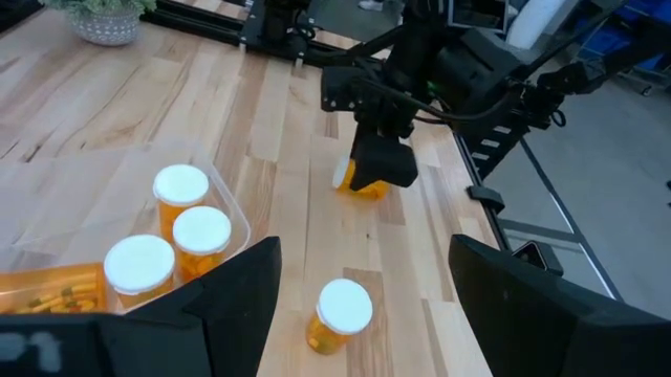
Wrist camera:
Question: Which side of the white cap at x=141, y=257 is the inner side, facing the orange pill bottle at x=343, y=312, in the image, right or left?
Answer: right

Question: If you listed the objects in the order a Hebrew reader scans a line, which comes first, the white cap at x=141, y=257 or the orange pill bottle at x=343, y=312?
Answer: the orange pill bottle

